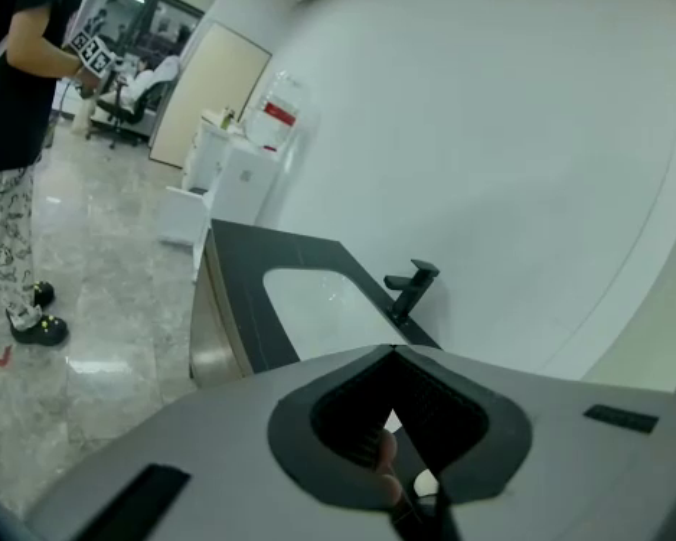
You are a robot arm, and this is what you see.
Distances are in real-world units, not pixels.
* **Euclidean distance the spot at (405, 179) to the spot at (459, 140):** 212 millimetres
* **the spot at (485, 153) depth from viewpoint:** 455 millimetres
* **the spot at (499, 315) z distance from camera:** 445 millimetres
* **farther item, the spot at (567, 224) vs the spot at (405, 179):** the spot at (405, 179)
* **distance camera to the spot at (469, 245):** 502 millimetres
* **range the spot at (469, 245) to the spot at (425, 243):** 131 millimetres
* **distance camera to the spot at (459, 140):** 508 millimetres
